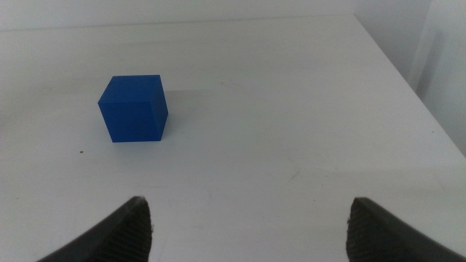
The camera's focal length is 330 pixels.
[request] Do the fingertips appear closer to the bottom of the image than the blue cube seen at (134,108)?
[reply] yes
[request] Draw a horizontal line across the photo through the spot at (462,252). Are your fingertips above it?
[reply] yes
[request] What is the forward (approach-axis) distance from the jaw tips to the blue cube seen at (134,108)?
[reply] 8.1 in
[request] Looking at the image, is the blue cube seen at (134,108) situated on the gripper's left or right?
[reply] left
